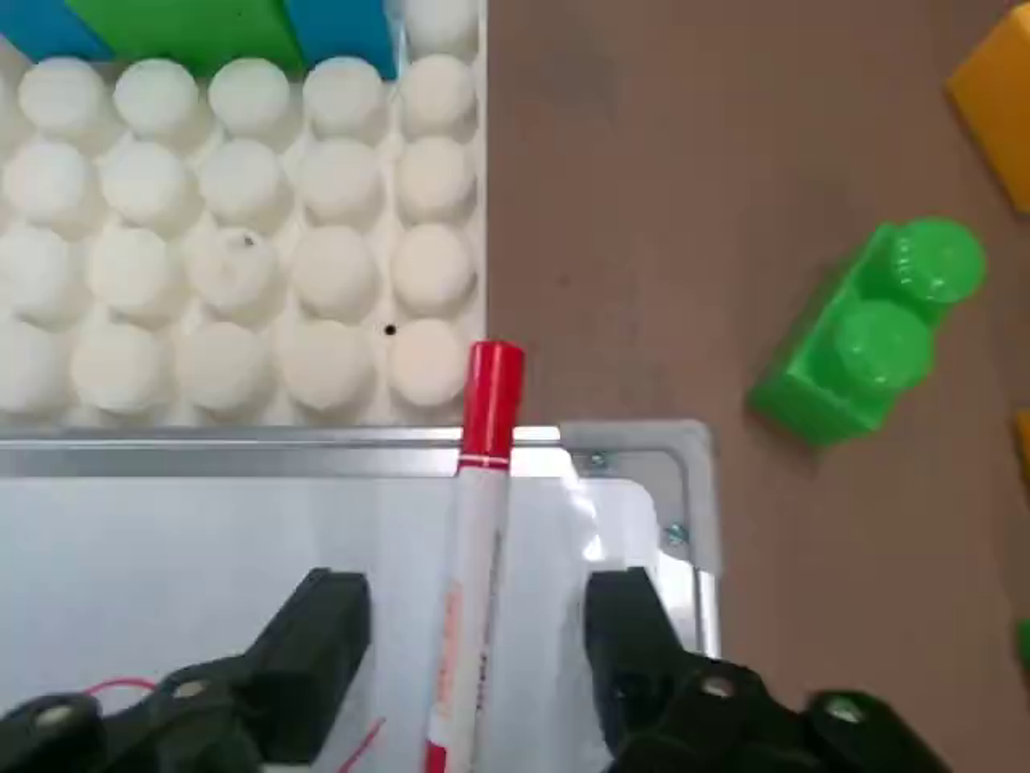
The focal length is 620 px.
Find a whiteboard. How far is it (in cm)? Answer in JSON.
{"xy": [145, 578], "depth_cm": 18.0}
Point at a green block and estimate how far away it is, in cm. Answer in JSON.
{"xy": [856, 353], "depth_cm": 16.8}
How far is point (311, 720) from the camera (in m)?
0.10
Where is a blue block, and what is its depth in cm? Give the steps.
Position in the image: (330, 28)
Edges: (298, 40), (393, 40)
Apparent size = 393 - 298 = 95 px
True size: about 3.1 cm
Depth = focal length * true size / apparent size = 620 * 3.1 / 95 = 20.2 cm
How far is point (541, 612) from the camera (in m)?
0.18
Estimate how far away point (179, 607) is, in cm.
17.8
